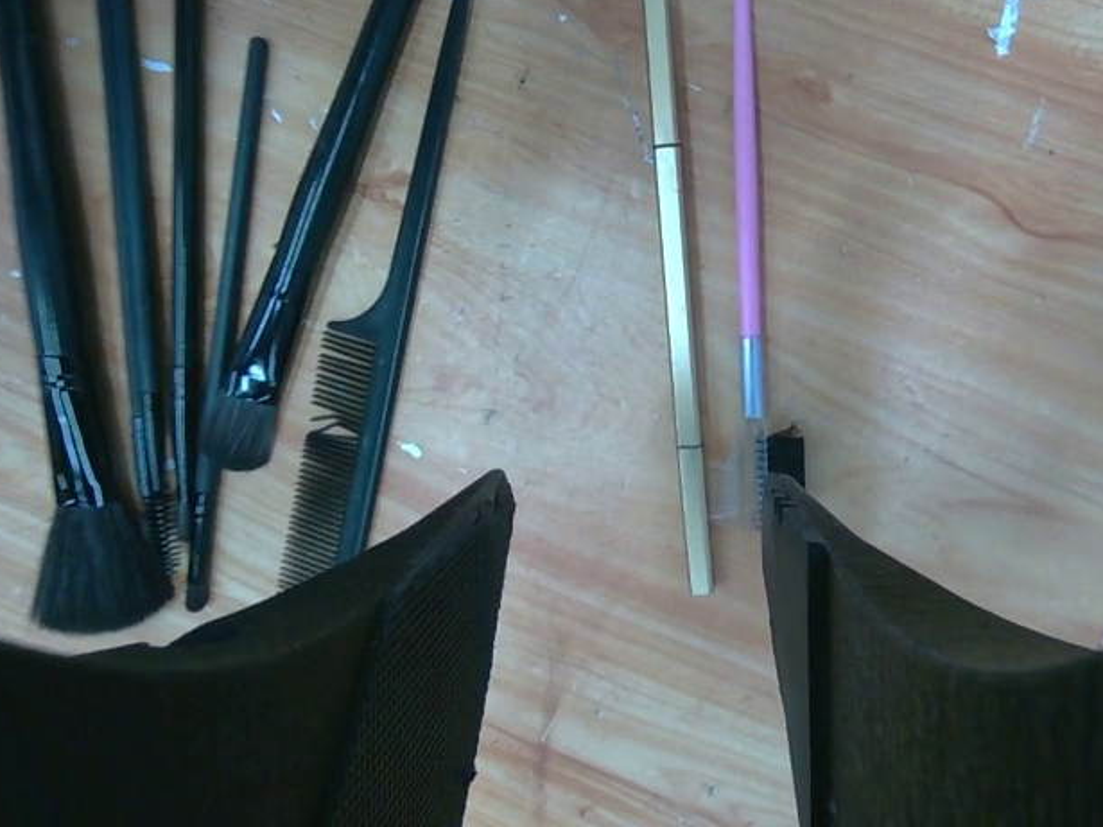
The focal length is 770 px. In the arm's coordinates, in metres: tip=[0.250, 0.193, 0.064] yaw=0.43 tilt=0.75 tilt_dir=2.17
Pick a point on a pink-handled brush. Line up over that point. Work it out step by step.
Pink-handled brush: pixel (746, 149)
Where the gripper would land: (677, 442)
Gap right in the picture ≈ 0.016 m
Gap up in the picture ≈ 0.072 m
Picture right, in the arm's axes = (cos(yaw), sin(yaw)) = (cos(0.43), sin(0.43)) = (0.909, 0.417)
Picture up, in the arm's axes = (-sin(yaw), cos(yaw)) = (-0.417, 0.909)
Move = gap right * picture right + gap up * picture up = 0.016 * (0.909, 0.417) + 0.072 * (-0.417, 0.909) = (-0.015, 0.072) m
Goal = tip + move = (0.250, 0.193) + (-0.015, 0.072) = (0.235, 0.265) m
Distance to move = sqrt((-0.015)^2 + 0.072^2) = 0.074 m
Lined up before moving (within 0.02 m)? 0.074 >= 0.02, so no
